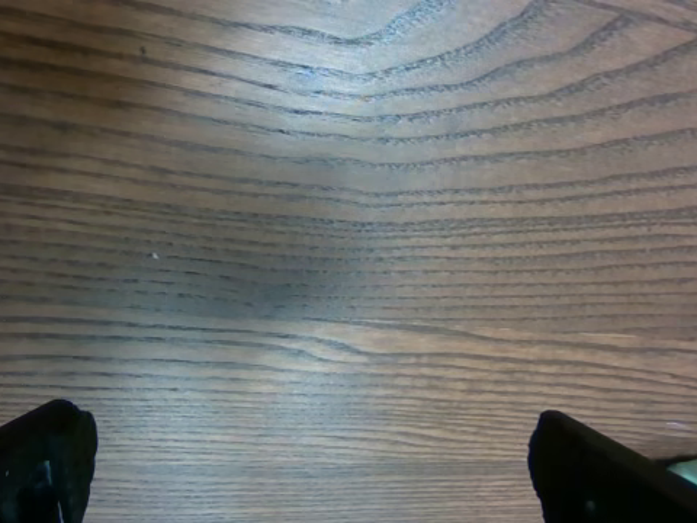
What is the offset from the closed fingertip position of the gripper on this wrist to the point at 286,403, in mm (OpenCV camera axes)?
(-16, 24, 95)

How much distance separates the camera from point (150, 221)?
0.15m

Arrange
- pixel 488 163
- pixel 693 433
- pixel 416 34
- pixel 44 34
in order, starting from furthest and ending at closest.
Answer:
pixel 693 433 → pixel 488 163 → pixel 416 34 → pixel 44 34

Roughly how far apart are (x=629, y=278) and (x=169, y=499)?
0.22 meters

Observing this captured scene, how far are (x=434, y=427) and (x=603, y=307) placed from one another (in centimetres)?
9.0

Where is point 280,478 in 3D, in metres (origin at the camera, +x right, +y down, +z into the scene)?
(-0.030, 0.096, 0.206)

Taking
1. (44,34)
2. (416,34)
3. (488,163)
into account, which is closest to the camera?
(44,34)

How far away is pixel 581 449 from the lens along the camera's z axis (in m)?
0.08

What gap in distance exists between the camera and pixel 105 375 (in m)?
0.17

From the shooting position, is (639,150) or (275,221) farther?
(639,150)

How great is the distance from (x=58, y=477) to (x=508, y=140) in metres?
0.16

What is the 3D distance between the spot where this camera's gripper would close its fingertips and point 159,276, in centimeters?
8.7

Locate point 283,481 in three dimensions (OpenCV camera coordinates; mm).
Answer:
(-29, 98, 207)

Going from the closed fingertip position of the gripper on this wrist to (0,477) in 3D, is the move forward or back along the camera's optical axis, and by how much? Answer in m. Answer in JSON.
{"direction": "back", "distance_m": 0.028}

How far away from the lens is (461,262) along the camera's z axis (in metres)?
0.18

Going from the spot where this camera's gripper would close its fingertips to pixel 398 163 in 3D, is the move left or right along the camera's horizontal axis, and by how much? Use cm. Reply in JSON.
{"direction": "right", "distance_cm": 2.6}

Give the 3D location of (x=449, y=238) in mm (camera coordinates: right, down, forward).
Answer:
(37, -8, 179)

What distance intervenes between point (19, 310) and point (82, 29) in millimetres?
91

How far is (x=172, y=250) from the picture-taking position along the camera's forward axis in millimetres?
153

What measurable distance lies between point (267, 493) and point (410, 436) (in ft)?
0.23

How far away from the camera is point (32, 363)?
15.6 centimetres

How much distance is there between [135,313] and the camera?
0.16 meters

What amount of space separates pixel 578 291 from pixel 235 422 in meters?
0.15

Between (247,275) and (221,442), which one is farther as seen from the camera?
(221,442)

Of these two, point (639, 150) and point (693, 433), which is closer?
point (639, 150)

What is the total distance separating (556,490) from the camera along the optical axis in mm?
90

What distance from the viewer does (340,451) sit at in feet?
0.68
